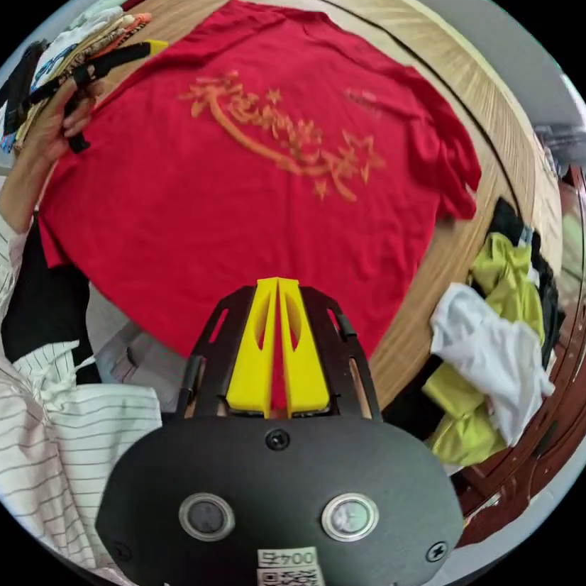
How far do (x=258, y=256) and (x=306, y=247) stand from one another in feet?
0.17

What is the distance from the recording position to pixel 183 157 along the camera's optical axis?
0.18 meters

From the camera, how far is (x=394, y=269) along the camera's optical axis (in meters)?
0.23

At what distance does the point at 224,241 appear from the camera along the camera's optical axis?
20.1cm

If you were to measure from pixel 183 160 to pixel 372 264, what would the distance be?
0.26 m

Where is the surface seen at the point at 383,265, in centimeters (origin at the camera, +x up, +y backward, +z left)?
(3.4, -23.0, -11.3)

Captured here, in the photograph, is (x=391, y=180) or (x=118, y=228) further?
(x=391, y=180)

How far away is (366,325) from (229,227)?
0.650ft

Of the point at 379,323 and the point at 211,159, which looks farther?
the point at 379,323

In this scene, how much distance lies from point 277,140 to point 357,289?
20.8 centimetres

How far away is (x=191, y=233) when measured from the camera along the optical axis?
0.19 m

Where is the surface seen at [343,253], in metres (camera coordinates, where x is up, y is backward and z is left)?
(0.045, -0.222, -0.059)

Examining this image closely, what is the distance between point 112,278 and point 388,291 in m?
0.34

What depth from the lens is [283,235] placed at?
21.0 centimetres

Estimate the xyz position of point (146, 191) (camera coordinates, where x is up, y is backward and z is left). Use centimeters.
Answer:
(12.0, -17.6, 17.3)

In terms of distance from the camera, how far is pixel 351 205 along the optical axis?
21.9 cm

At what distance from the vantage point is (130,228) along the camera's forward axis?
6.98 inches

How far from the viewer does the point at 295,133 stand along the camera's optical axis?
200mm

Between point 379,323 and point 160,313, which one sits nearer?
point 160,313

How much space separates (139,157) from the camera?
0.17 metres

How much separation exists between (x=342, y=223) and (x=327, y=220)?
0.02 m
